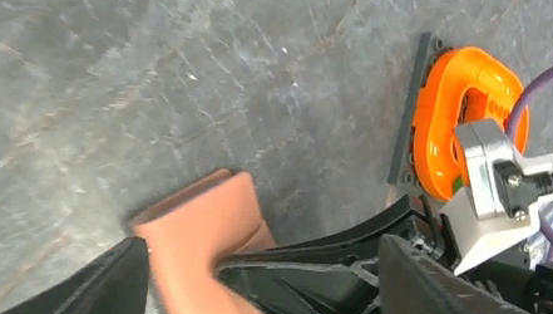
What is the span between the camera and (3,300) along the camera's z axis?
0.263 metres

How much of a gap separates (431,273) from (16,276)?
0.749 ft

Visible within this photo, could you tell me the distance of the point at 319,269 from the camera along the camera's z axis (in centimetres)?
29.6

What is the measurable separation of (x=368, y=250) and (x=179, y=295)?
10.9cm

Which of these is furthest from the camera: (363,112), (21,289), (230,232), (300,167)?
(363,112)

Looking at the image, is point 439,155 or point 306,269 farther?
point 439,155

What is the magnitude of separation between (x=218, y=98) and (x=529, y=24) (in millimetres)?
378

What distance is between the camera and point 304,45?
372 mm

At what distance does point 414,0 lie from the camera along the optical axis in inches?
17.35

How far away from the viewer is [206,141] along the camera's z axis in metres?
0.330

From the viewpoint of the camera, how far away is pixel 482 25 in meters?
0.502

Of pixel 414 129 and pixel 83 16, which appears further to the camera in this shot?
pixel 414 129

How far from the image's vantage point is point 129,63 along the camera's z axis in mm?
297

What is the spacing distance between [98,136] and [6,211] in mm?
59

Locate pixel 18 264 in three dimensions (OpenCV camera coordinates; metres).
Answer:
(-0.130, 0.054, 0.267)

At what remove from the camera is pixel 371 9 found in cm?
41.1

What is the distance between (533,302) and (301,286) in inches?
6.26

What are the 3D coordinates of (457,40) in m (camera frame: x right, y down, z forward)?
(0.157, -0.101, 0.479)

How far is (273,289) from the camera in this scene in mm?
311

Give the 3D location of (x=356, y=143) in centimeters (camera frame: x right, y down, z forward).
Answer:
(6.0, -1.0, 41.0)

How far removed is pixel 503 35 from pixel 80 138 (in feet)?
1.359

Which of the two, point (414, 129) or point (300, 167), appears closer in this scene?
point (300, 167)

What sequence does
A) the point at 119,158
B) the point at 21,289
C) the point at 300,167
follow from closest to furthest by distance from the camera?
1. the point at 21,289
2. the point at 119,158
3. the point at 300,167
